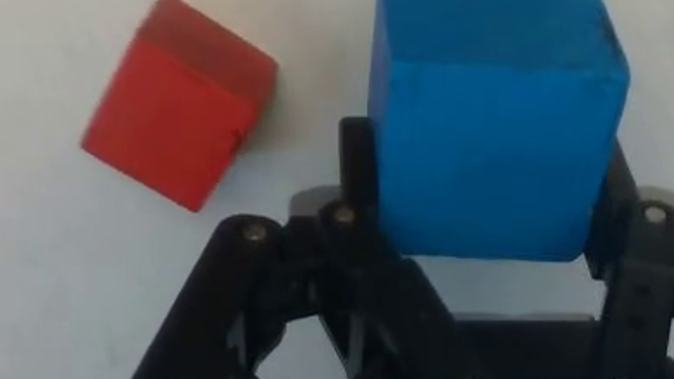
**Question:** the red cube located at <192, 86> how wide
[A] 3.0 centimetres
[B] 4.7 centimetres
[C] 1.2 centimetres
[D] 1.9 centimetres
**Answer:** B

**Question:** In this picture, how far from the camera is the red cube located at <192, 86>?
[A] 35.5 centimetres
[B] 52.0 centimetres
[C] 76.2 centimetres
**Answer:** A

